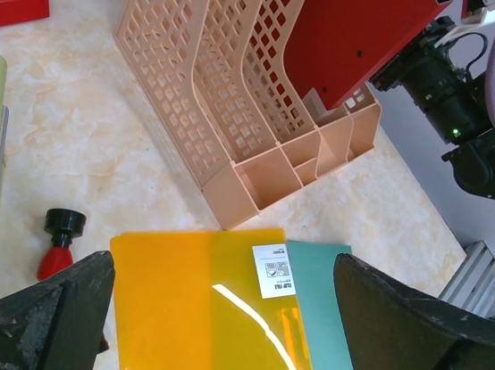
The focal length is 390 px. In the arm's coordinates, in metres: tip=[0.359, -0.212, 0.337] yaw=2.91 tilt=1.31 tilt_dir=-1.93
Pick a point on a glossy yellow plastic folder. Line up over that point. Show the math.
Glossy yellow plastic folder: pixel (215, 365)
Spot straight below the gripper: (97, 338)
Error right in the image ≈ 0.141 m
Error up in the image ≈ -0.025 m
Image right, in the arm's axes = (cos(yaw), sin(yaw)) = (cos(2.91), sin(2.91)) = (-0.973, 0.230)
Image up, in the arm's axes = (-sin(yaw), cos(yaw)) = (-0.230, -0.973)
Move = error right × image right + error up × image up = 0.141 × (-0.973, 0.230) + (-0.025) × (-0.230, -0.973) = (-0.131, 0.057) m
Goal = tip + move = (0.359, -0.212) + (-0.131, 0.057) = (0.228, -0.155) m
Distance to move = √((-0.131)² + 0.057²) = 0.143 m
Lined up before moving (within 0.02 m)? 0.143 ≥ 0.02, so no
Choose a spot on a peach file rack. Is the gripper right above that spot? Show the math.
Peach file rack: pixel (223, 58)
Spot straight below the gripper: (97, 338)
Error right in the image ≈ 0.104 m
Error up in the image ≈ 0.350 m
Image right, in the arm's axes = (cos(yaw), sin(yaw)) = (cos(2.91), sin(2.91)) = (-0.973, 0.230)
Image up, in the arm's axes = (-sin(yaw), cos(yaw)) = (-0.230, -0.973)
Move = error right × image right + error up × image up = 0.104 × (-0.973, 0.230) + 0.350 × (-0.230, -0.973) = (-0.182, -0.317) m
Goal = tip + move = (0.359, -0.212) + (-0.182, -0.317) = (0.177, -0.529) m
Distance to move = √((-0.182)² + (-0.317)²) = 0.366 m
Lined up (within 0.02 m)? 0.366 ≥ 0.02, so no
